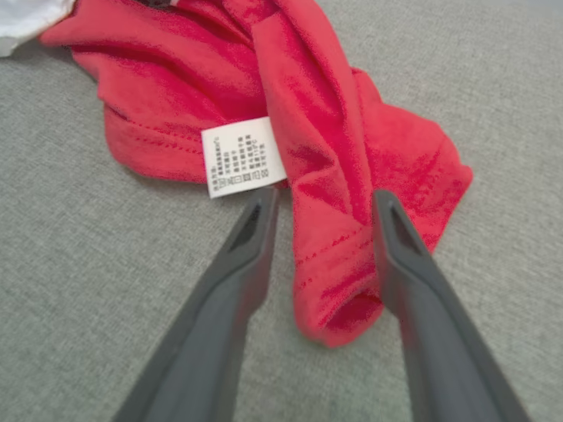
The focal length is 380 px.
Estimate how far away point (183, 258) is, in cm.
12.5
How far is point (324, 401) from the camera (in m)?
0.104
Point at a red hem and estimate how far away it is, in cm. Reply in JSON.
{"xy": [330, 276], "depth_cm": 11.0}
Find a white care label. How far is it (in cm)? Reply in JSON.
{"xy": [241, 157], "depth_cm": 13.7}
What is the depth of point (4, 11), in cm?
17.0
